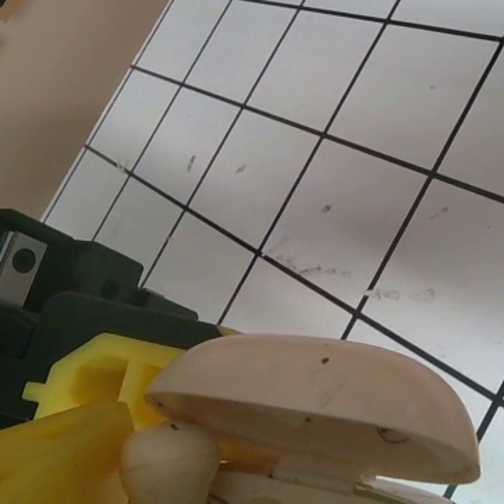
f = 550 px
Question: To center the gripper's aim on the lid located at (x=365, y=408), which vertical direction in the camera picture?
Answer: Up.

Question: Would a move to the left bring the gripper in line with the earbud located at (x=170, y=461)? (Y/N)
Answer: Y.

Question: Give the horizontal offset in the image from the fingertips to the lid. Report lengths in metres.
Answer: Right: 0.002 m.

